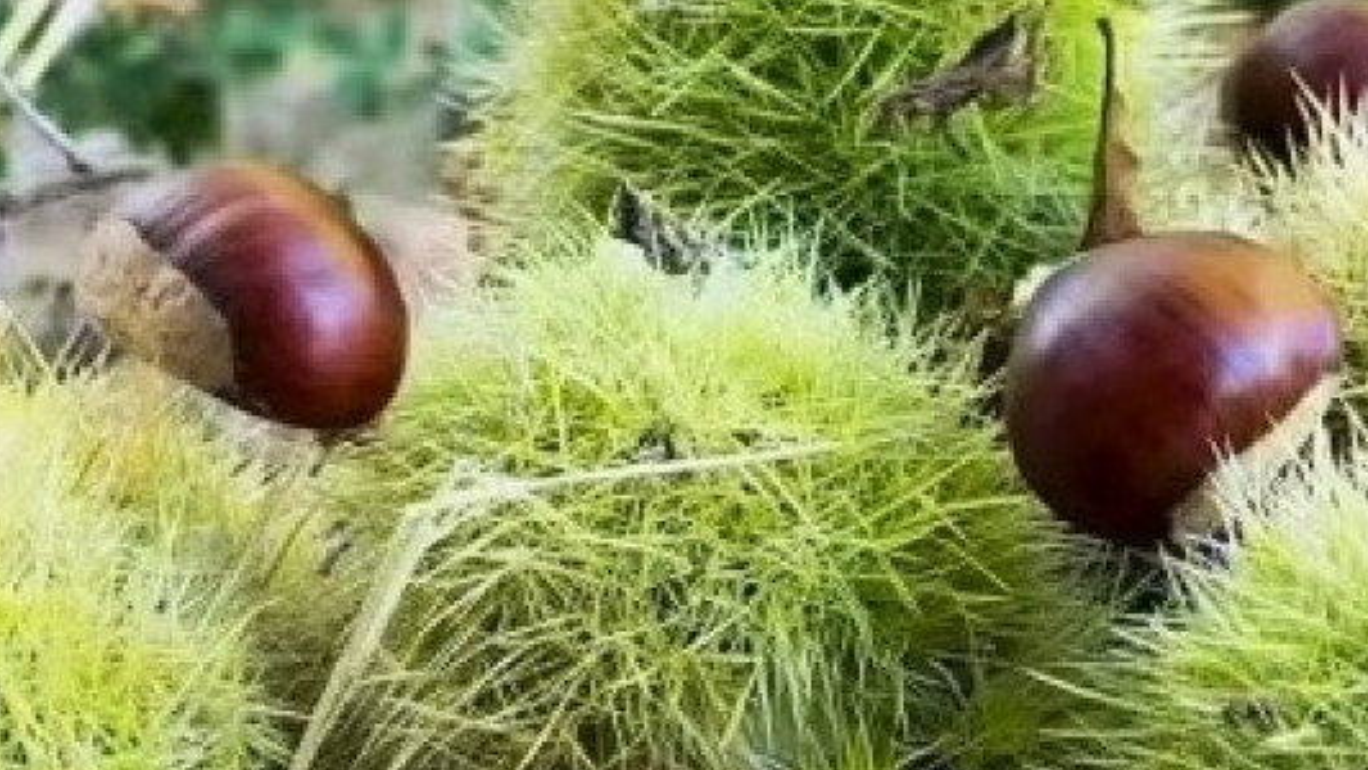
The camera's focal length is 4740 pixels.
Question: How far does the chestnut at (1163, 365) lie from the point of view of this shot?
A. 0.409 m B. 0.755 m C. 0.120 m D. 0.222 m
Answer: A

Question: camera to the spot at (206, 596) distance pls
A. 0.882 m B. 0.428 m C. 0.208 m D. 1.815 m
Answer: B

Question: How far from the spot at (352, 512) is the chestnut at (1163, 365)?
A. 0.040 m B. 0.080 m C. 0.020 m
Answer: B

Question: How far back from the lens is the spot at (352, 512)?
A. 0.219 m B. 0.442 m C. 0.890 m
Answer: B

Question: If I'm looking through this camera, how far away is the spot at (1197, 409)?
A. 0.410 m B. 0.849 m
Answer: A

Question: So how far away from us is the spot at (134, 576) in this picture?
A. 0.192 m B. 0.418 m
Answer: B

Question: Please compute the straight-line distance between the spot at (134, 576) and the spot at (206, 596). Report lengths in m.
Answer: 0.012 m

